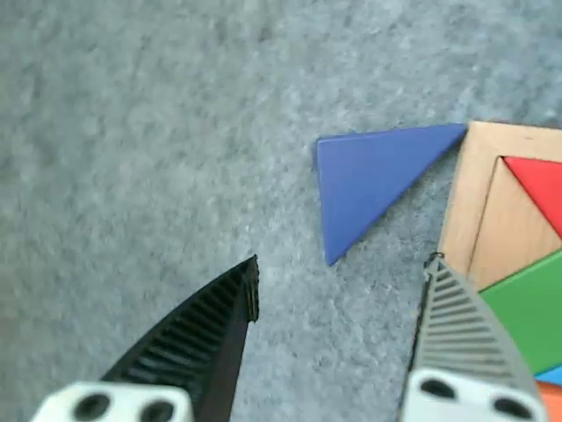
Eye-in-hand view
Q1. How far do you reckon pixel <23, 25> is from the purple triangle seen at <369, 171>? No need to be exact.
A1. 16 cm

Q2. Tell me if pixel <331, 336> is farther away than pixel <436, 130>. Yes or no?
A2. yes

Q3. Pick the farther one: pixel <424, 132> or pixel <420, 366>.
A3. pixel <424, 132>

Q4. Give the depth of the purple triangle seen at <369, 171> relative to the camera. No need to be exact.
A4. 13 cm

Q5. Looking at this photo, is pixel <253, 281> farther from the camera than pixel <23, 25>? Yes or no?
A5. no

